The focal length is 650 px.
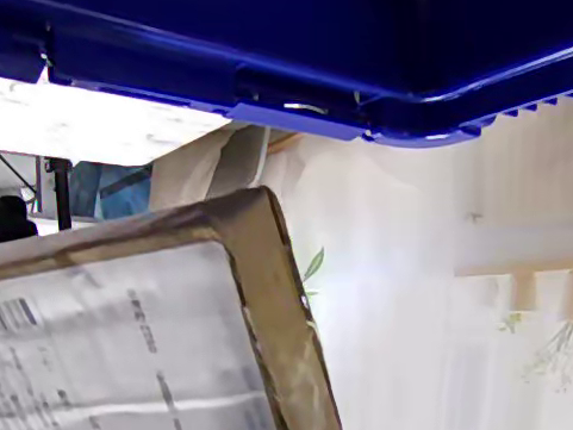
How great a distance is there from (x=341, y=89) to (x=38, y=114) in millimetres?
564

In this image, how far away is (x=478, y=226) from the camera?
68.9 centimetres

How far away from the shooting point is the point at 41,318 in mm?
165

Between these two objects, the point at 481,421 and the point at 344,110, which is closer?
the point at 344,110

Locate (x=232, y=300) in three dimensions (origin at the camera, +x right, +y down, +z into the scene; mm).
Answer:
(-12, 20, 152)

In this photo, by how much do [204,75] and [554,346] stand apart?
0.468 m

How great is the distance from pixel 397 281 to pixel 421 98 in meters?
0.448

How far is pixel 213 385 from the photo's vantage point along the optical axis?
15.6 centimetres

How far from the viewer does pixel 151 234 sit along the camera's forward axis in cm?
15.2

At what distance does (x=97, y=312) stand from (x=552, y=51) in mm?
197

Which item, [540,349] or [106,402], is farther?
[540,349]

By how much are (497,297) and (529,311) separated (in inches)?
1.53

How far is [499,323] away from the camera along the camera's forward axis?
637 millimetres

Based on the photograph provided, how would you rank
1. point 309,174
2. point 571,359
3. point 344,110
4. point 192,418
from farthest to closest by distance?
point 309,174 → point 571,359 → point 344,110 → point 192,418

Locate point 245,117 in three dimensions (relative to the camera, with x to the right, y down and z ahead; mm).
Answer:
(-16, -38, 275)

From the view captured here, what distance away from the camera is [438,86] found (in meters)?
0.302

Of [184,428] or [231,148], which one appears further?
[231,148]

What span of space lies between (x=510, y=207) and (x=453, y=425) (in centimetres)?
23.0

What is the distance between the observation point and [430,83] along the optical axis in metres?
0.304

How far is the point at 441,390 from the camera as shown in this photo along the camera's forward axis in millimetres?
656

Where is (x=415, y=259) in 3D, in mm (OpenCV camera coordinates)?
(143, 51, 722)

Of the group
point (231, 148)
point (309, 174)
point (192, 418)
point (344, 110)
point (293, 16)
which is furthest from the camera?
point (231, 148)

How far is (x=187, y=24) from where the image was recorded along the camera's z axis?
0.800 feet
